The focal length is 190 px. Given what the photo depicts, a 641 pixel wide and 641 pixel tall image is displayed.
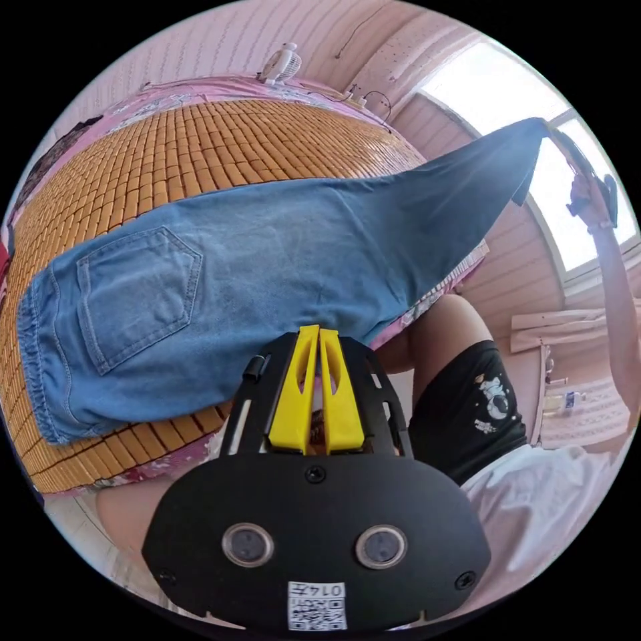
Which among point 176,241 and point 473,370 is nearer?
point 176,241

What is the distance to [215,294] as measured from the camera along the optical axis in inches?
7.33

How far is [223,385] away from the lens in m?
0.18

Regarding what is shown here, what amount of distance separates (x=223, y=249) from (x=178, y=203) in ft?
0.40

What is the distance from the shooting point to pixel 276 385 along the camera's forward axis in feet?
0.26

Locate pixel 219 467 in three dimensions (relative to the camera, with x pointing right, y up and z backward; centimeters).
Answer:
(-3.3, -4.4, -4.4)

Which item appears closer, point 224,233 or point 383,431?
point 383,431

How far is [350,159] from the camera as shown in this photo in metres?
0.41

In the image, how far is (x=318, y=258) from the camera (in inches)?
9.92

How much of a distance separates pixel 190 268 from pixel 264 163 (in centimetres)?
30.4

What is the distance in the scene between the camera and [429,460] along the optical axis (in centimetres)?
25.1

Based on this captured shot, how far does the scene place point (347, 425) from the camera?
0.07 m

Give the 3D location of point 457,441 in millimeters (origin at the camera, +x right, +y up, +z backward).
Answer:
(232, -197, -237)

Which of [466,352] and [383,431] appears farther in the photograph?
[466,352]

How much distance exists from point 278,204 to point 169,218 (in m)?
0.16

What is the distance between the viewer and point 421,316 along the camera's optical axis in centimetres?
43.7

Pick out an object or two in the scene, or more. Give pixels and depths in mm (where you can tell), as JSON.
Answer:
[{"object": "light blue jeans", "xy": [220, 280], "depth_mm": 191}, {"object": "bamboo mat", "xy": [187, 147]}]

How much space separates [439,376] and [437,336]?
0.313 feet
